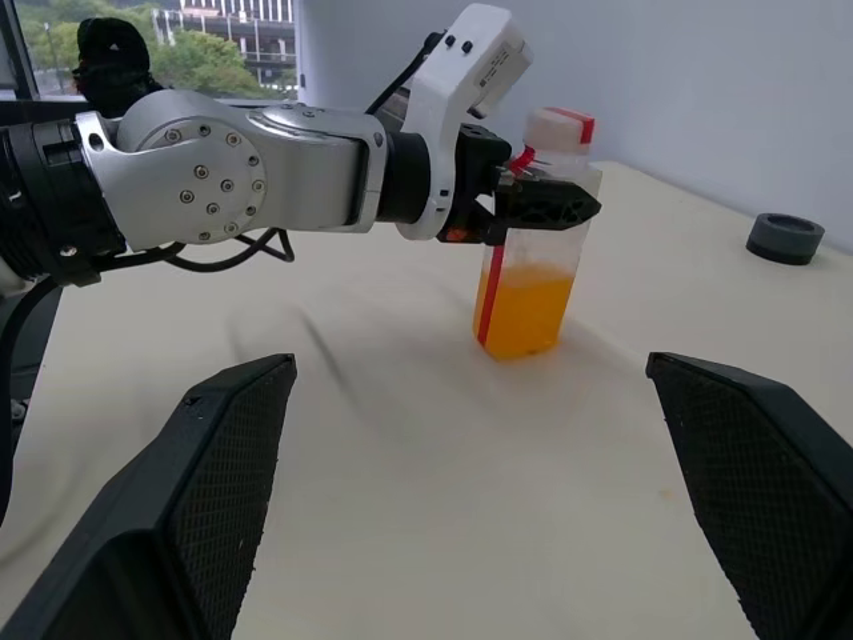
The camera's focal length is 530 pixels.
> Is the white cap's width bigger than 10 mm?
yes
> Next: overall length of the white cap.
36 mm
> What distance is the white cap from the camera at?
284 mm
